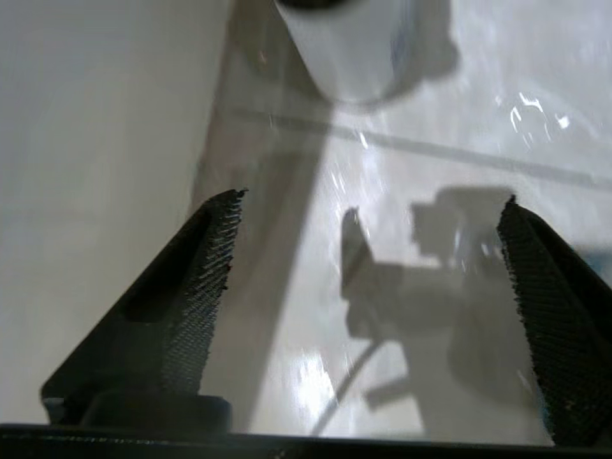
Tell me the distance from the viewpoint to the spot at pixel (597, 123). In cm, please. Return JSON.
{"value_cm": 25.3}
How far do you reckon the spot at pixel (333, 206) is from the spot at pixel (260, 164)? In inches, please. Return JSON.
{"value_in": 2.5}
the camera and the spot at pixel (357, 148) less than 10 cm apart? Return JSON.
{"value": false}
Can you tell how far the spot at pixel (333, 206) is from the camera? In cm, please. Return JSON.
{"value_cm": 29.4}
